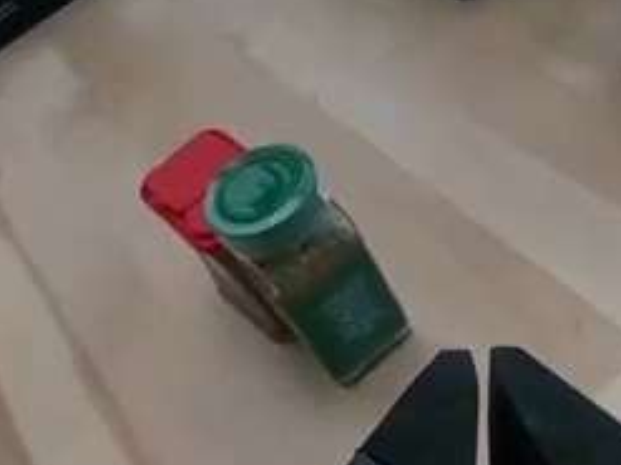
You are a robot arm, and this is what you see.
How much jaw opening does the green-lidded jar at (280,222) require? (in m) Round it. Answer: 0.04 metres
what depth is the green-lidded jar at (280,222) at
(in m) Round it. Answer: 0.29 metres
